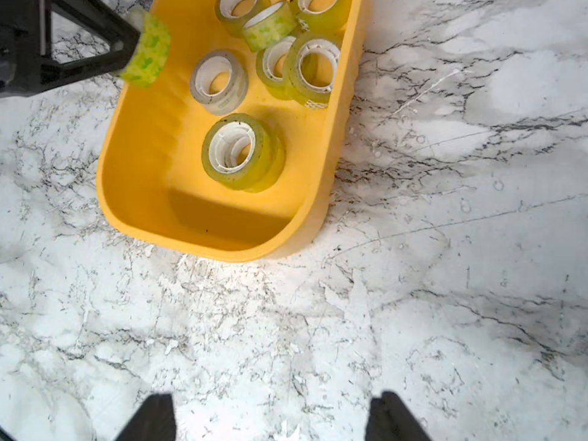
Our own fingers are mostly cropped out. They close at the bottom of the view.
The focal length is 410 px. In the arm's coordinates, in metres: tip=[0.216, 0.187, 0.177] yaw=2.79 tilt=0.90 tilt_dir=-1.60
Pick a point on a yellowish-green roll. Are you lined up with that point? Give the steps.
Yellowish-green roll: at (274, 21)
Where the gripper would land, going straight down: (377, 389)
Error right in the picture ≈ -0.050 m
Error up in the picture ≈ 0.236 m
Picture right, in the arm's axes = (cos(yaw), sin(yaw)) = (cos(2.79), sin(2.79)) = (-0.939, 0.344)
Picture up, in the arm's axes = (-sin(yaw), cos(yaw)) = (-0.344, -0.939)
Move = error right × picture right + error up × picture up = -0.050 × (-0.939, 0.344) + 0.236 × (-0.344, -0.939) = (-0.034, -0.239) m
New position = tip + move = (0.216, 0.187) + (-0.034, -0.239) = (0.182, -0.052) m
Length of the move = √((-0.034)² + (-0.239)²) = 0.241 m
Lined up (within 0.02 m)? 0.241 ≥ 0.02, so no
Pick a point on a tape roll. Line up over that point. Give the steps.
Tape roll: at (222, 101)
Where the gripper would land, going straight down: (377, 389)
Error right in the picture ≈ -0.102 m
Error up in the picture ≈ 0.194 m
Picture right, in the arm's axes = (cos(yaw), sin(yaw)) = (cos(2.79), sin(2.79)) = (-0.939, 0.344)
Picture up, in the arm's axes = (-sin(yaw), cos(yaw)) = (-0.344, -0.939)
Move = error right × picture right + error up × picture up = -0.102 × (-0.939, 0.344) + 0.194 × (-0.344, -0.939) = (0.029, -0.217) m
New position = tip + move = (0.216, 0.187) + (0.029, -0.217) = (0.245, -0.030) m
Length of the move = √(0.029² + (-0.217)²) = 0.219 m
Lined up to begin with (within 0.02 m)? 0.219 ≥ 0.02, so no
